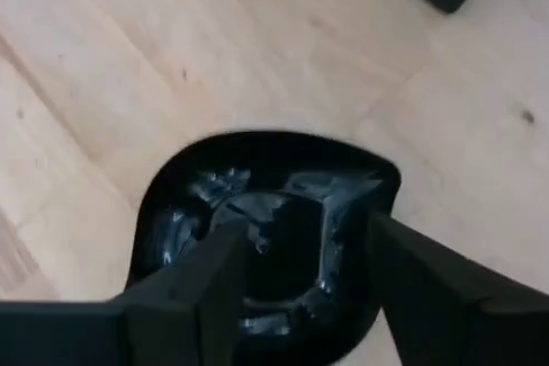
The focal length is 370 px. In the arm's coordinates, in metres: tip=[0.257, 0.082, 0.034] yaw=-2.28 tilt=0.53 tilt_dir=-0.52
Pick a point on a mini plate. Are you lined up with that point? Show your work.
Mini plate: pixel (266, 243)
Spot straight below the gripper: (305, 226)
Gap right in the picture ~ -0.015 m
Gap up in the picture ~ -0.007 m
Picture right, in the arm's axes = (cos(yaw), sin(yaw)) = (cos(-2.28), sin(-2.28)) = (-0.651, -0.759)
Picture up, in the arm's axes = (-sin(yaw), cos(yaw)) = (0.759, -0.651)
Move = gap right * picture right + gap up * picture up = -0.015 * (-0.651, -0.759) + (-0.007) * (0.759, -0.651) = (0.004, 0.016) m
Target = tip + move = (0.257, 0.082) + (0.004, 0.016) = (0.261, 0.098) m
Distance to move = sqrt(0.004**2 + 0.016**2) = 0.016 m
Lined up (within 0.02 m)? 0.016 < 0.02, so yes
